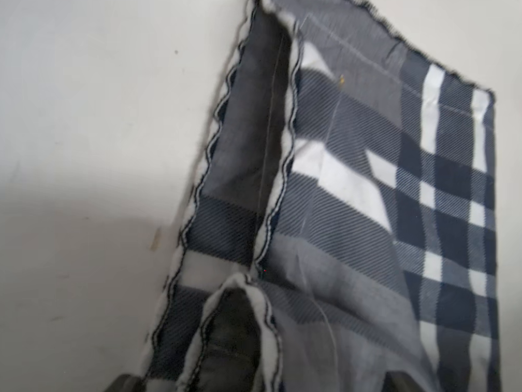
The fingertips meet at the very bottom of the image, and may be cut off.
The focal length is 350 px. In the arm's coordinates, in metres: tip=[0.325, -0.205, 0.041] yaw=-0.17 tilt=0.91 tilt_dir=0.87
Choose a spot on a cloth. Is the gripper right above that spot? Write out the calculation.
Cloth: at (313, 194)
Spot straight below the gripper: (266, 386)
Gap right in the picture ≈ 0.036 m
Gap up in the picture ≈ 0.061 m
Picture right, in the arm's axes = (cos(yaw), sin(yaw)) = (cos(-0.17), sin(-0.17)) = (0.986, -0.169)
Picture up, in the arm's axes = (-sin(yaw), cos(yaw)) = (0.169, 0.986)
Move = gap right × picture right + gap up × picture up = 0.036 × (0.986, -0.169) + 0.061 × (0.169, 0.986) = (0.046, 0.054) m
New position = tip + move = (0.325, -0.205) + (0.046, 0.054) = (0.371, -0.151) m
Length of the move = √(0.046² + 0.054²) = 0.071 m
Lined up (within 0.02 m)? 0.071 ≥ 0.02, so no
